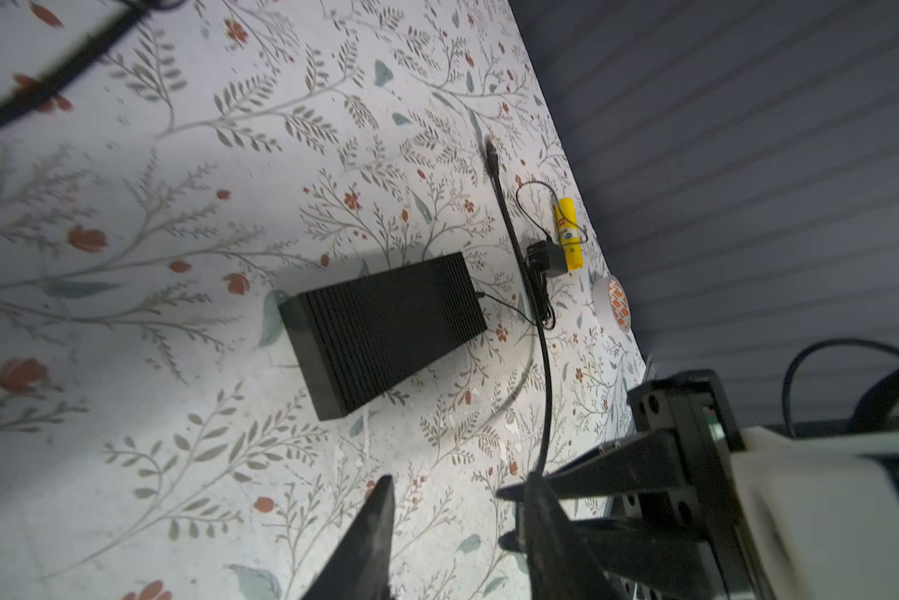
Operator: In a nearest-first ordering of the switch at pixel x=384, y=338 and the black adapter at pixel x=545, y=260 by distance from the camera, would placing the black adapter at pixel x=545, y=260 first be correct or wrong? Return JSON.
Robot: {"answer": "wrong"}
Operator: To drag a selection box from the center of the yellow tube at pixel x=568, y=234 to the center of the switch at pixel x=384, y=338 in top-origin pixel coordinates, would the y displacement be negative or positive? Return JSON.
Robot: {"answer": "positive"}
Operator: Which horizontal direction in the image must a gripper holding the switch at pixel x=384, y=338 go to deliver it to the black adapter at pixel x=545, y=260, right or left? Return JSON.
Robot: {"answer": "right"}
Operator: If this image is rotated 90 degrees counterclockwise, would the switch at pixel x=384, y=338 end up above or below the gripper? Return JSON.
Robot: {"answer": "below"}
Operator: With pixel rows counted downward from the top edge, which has the smaller row number, the switch at pixel x=384, y=338 or the yellow tube at pixel x=568, y=234? Return JSON.
Robot: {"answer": "the yellow tube"}
